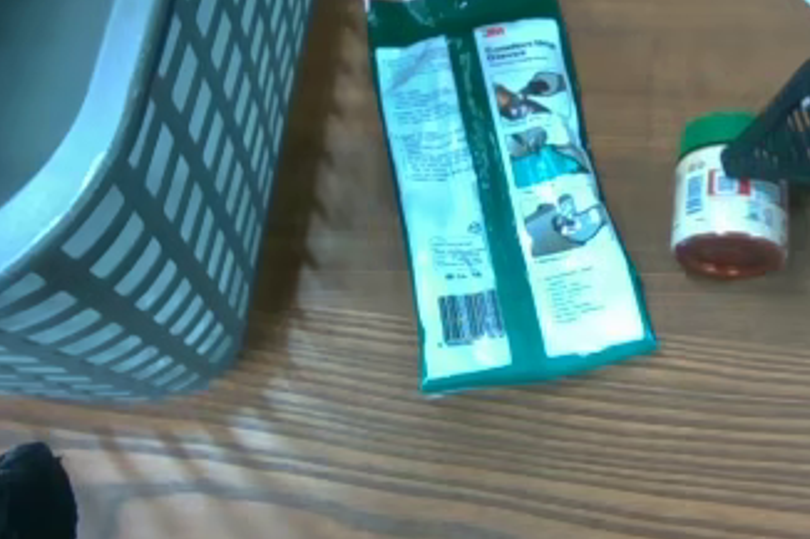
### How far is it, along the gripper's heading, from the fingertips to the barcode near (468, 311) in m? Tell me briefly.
About 0.325 meters.

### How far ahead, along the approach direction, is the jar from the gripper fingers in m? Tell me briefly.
0.323 meters or so.

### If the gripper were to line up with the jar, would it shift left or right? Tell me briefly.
Pretty sure it's right.

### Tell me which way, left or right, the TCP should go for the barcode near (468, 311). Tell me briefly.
Left, I think.

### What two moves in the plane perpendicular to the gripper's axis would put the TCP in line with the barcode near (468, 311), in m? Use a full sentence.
It's 0.035 meters to the left and 0.193 meters down in the gripper's frame.

